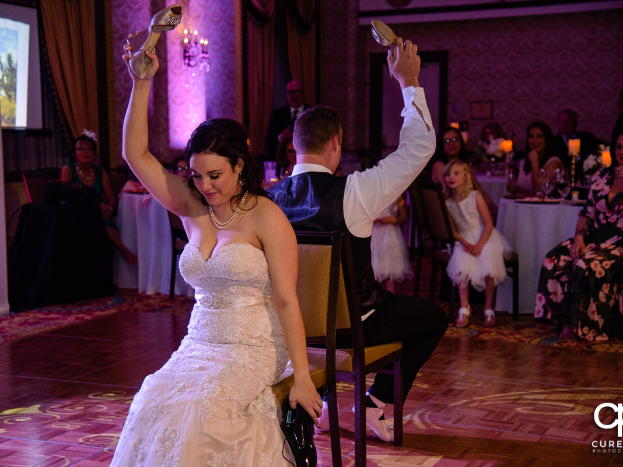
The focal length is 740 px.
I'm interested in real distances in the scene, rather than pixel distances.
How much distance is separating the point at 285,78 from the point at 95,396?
7.16m

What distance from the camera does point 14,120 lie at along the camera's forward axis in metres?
7.23

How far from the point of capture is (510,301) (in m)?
5.50

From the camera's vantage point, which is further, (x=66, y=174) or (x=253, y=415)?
(x=66, y=174)

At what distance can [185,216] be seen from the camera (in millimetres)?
2452

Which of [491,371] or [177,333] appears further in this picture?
[177,333]

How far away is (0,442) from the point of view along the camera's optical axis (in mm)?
3016

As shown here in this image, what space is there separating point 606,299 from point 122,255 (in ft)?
13.0

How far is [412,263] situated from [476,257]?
2.71 meters

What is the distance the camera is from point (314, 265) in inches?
94.7

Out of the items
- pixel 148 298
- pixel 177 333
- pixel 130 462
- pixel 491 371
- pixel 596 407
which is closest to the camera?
pixel 130 462

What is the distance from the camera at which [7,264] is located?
232 inches

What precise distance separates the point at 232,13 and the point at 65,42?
2.01 m

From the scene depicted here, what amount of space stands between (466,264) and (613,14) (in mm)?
6815

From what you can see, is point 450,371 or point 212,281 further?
point 450,371

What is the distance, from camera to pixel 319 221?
2.80 meters

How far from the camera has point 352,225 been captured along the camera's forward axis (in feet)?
9.20

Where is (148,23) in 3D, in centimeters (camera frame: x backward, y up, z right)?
(-810, 230, -178)

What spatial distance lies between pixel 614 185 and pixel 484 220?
0.87 meters

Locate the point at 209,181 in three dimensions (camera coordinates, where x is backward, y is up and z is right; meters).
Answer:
(-2.23, 0.16, -0.31)

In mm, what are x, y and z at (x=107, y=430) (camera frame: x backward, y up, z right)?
(-3154, -838, -867)

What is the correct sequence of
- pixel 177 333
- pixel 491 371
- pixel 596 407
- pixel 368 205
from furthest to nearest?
pixel 177 333 > pixel 491 371 > pixel 596 407 > pixel 368 205

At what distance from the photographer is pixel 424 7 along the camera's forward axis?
11.0 metres
